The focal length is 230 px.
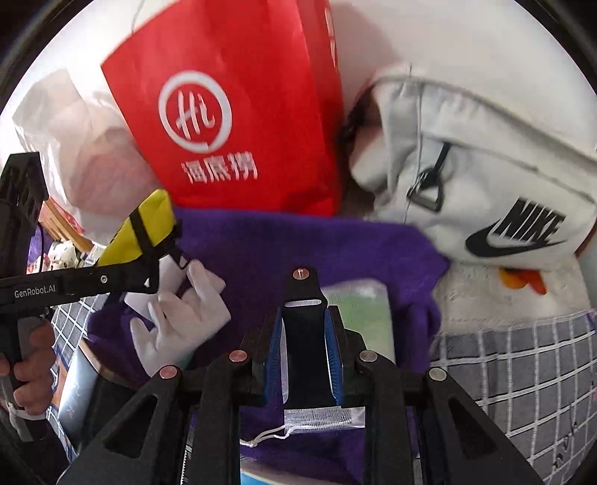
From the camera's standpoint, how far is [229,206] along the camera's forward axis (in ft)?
0.828

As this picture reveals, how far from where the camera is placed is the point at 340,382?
0.067m

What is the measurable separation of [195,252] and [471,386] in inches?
12.69

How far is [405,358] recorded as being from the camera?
0.444 ft

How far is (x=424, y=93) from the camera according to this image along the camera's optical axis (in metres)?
0.125

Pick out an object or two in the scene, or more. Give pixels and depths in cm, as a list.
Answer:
- packet (366, 306): 15.5 cm
- pouch (142, 231): 14.1 cm
- drawstring (321, 416): 12.2 cm
- red bag (231, 112): 15.8 cm
- white glove (187, 317): 17.4 cm
- towel (299, 246): 23.6 cm

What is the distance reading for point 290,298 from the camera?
0.416ft

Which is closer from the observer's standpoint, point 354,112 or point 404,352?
point 404,352

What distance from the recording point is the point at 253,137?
17.6 centimetres

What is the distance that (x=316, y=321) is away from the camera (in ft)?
0.389

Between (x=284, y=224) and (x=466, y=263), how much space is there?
0.200 meters

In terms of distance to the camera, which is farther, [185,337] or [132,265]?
[185,337]

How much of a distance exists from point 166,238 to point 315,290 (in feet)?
0.387

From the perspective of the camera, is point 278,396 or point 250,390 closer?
point 250,390

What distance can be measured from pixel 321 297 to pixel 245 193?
0.500 ft

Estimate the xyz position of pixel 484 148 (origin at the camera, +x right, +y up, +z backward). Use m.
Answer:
(0.140, 0.081, -0.122)

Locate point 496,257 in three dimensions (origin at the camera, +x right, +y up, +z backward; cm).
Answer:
(19.2, -0.3, -16.9)

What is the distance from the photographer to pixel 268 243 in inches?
9.68
